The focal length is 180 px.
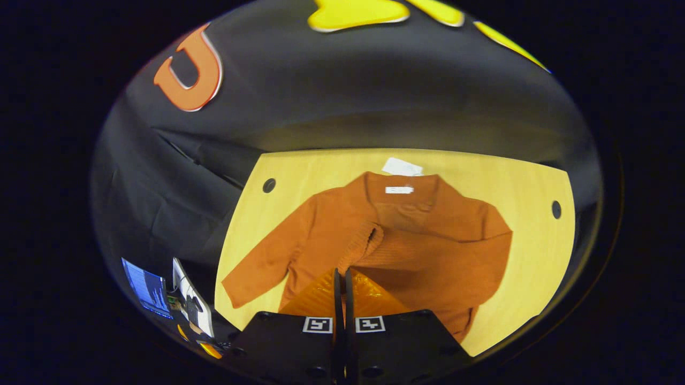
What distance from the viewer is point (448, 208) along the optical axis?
11.20 inches

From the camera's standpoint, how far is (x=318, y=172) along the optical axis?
1.491 ft

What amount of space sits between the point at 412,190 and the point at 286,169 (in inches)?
14.69

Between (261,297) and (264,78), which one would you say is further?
(261,297)

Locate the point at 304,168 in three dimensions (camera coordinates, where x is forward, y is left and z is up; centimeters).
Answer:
(48.0, 11.4, 9.2)

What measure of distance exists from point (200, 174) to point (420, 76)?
0.809 meters

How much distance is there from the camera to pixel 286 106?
0.263 meters

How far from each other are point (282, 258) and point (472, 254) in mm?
404

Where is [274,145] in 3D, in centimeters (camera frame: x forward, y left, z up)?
(47.1, 20.9, 17.9)

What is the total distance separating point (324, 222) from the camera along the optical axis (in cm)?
37.0

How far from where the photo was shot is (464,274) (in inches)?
8.35

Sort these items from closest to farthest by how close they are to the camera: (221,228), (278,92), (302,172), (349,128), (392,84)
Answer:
(392,84) → (278,92) → (349,128) → (302,172) → (221,228)

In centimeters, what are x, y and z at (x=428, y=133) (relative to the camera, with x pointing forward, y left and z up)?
(29.3, -17.1, 14.3)

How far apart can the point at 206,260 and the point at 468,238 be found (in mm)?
1304

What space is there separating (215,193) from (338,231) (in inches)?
26.47

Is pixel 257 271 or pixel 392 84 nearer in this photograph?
pixel 392 84

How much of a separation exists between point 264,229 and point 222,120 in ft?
1.138

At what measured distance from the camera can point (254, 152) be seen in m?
0.575

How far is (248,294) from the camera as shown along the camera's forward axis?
35.6cm

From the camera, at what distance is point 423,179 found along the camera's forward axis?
0.334 m

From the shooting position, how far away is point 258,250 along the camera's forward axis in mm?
404

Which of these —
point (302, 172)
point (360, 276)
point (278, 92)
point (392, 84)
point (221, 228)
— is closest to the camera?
point (360, 276)

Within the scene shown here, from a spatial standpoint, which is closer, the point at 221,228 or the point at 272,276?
the point at 272,276
